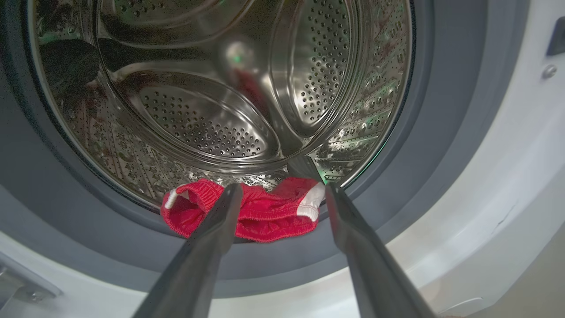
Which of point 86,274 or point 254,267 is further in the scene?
point 254,267

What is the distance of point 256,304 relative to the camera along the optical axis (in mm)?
209

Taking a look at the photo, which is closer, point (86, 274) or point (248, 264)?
point (86, 274)

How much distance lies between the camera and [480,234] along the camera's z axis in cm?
18.2

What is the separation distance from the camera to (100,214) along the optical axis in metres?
0.176

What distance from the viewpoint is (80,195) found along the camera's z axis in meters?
0.168

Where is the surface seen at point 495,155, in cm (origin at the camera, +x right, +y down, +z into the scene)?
(15.1, 0.2, 14.7)

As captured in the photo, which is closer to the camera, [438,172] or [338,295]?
[438,172]

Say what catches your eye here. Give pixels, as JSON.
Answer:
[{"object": "grey rubber ring", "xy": [88, 229]}, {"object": "drum", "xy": [212, 114]}, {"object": "red garment", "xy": [260, 213]}]

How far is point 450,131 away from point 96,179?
28.8 cm

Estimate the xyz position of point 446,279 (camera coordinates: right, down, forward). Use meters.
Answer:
(0.166, 0.128, 0.209)

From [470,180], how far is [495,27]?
0.359 ft

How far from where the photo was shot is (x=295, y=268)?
199 millimetres

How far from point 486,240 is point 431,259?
49 mm

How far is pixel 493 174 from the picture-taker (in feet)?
0.513

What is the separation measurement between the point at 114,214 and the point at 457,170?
0.282 metres

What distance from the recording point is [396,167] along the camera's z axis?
0.177 metres

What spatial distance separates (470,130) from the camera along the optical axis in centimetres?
12.8
